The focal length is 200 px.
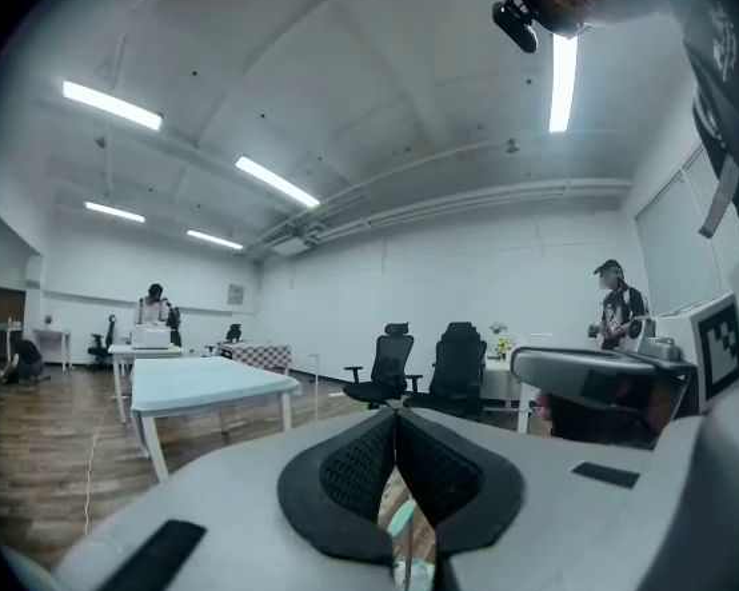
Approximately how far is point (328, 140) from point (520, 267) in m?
3.323

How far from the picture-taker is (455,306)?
9.001 ft

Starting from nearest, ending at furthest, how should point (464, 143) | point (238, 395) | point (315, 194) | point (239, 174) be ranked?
point (238, 395)
point (464, 143)
point (239, 174)
point (315, 194)

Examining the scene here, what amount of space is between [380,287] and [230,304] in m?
4.382

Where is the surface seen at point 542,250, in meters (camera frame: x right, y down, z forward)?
(2.334, -0.674, 2.168)

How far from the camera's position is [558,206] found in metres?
2.083

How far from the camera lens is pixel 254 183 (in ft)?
10.211

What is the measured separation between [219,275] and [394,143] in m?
5.212

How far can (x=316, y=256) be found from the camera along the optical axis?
465.5 centimetres

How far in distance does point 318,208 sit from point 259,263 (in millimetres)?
3146

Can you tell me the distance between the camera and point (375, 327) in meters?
3.444

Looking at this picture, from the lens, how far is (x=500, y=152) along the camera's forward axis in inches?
82.60

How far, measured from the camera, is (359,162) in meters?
3.100

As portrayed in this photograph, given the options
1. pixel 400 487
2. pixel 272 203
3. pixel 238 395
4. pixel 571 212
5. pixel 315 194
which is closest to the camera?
pixel 238 395

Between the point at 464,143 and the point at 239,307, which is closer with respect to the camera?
the point at 464,143

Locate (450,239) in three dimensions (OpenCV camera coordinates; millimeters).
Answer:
(1249, -901, 2970)

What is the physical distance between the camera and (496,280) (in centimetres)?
247.1

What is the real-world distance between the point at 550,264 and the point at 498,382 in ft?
5.764

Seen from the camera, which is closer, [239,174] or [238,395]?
[238,395]

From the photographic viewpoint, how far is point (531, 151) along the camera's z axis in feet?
6.312

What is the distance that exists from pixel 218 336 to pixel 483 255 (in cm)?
632.0

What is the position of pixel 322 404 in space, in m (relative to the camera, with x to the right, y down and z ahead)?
(-0.686, 1.504, 2.557)

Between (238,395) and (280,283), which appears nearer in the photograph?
(238,395)
